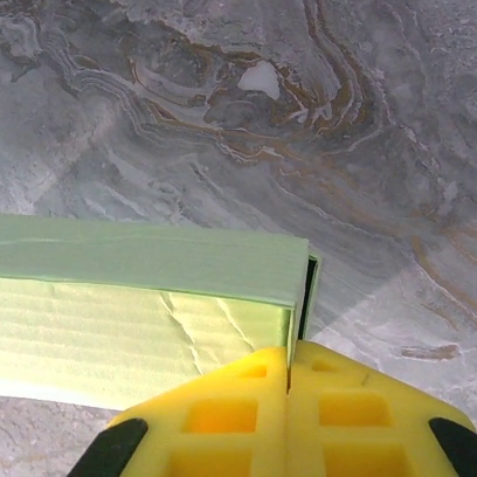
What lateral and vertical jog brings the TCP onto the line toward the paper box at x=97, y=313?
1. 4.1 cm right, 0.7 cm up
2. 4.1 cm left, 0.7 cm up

2

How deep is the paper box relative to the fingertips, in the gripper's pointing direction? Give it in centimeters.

1.0 cm

